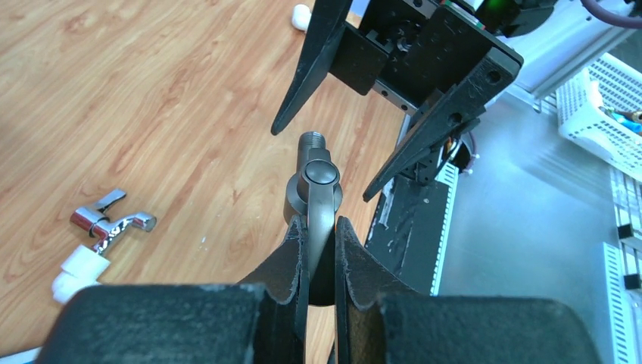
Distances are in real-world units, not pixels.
Q: Tell me the distance between point (459,339) and point (85,156).
A: 20.6 inches.
Q: Tell me the distance between point (453,190) and point (34,341).
A: 23.9 inches.
Q: Tell me the distance between point (419,136) and point (45,31).
A: 23.2 inches.
